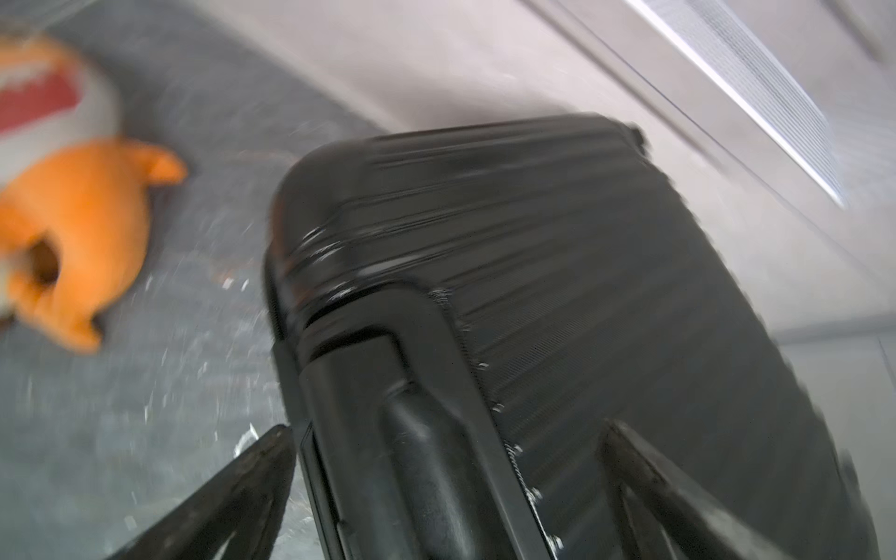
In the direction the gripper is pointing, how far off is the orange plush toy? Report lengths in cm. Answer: 17.5
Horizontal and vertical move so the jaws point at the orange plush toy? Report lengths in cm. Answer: left 27.6 / up 4.2
